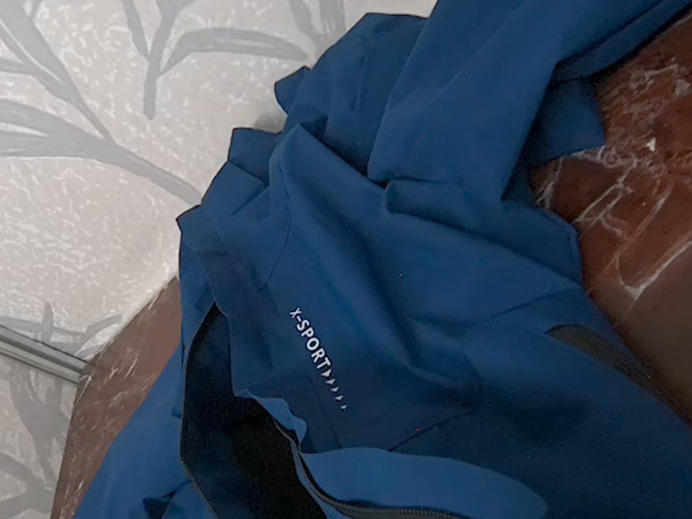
Q1. Quick one: the point at (599, 389) or the point at (19, 331), which is farther out from the camera?
A. the point at (599, 389)
B. the point at (19, 331)
A1. B

Q2. Please give distance of the point at (260, 210) from the point at (599, 389).
A. 0.472 m
B. 0.235 m
A2. B

Q3. What's the distance to the point at (166, 151) from the camera position?
A. 1.063 m
B. 0.685 m
A3. B

Q4. Depth to the point at (284, 70), please.
A. 0.339 m
B. 0.631 m
C. 0.182 m
A4. B

Q5. What's the range from the camera to the point at (611, 48)?
A. 0.354 m
B. 0.747 m
C. 0.167 m
D. 1.579 m
A5. A

Q6. What is the depth value of the point at (353, 144)?
A. 0.678 m
B. 0.433 m
A6. B

Q7. Depth to the point at (260, 210), please.
A. 0.418 m
B. 2.526 m
C. 0.762 m
D. 1.387 m
A7. A

